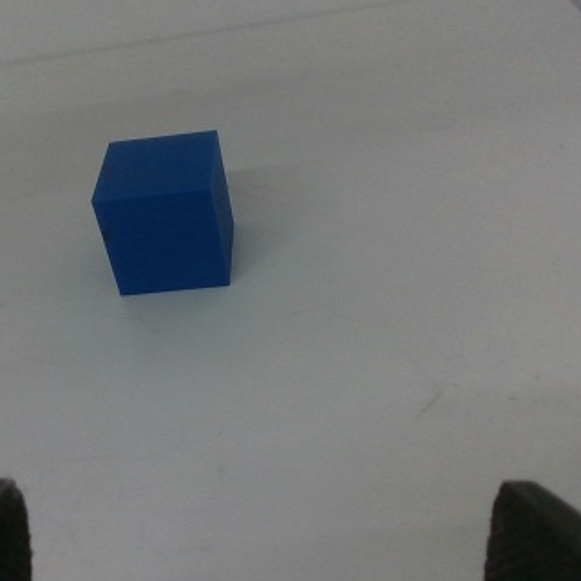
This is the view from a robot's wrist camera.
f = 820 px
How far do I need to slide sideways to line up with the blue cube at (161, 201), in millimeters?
Roughly 28 mm to the left.
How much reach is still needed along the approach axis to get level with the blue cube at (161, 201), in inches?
Approx. 9.0 in.
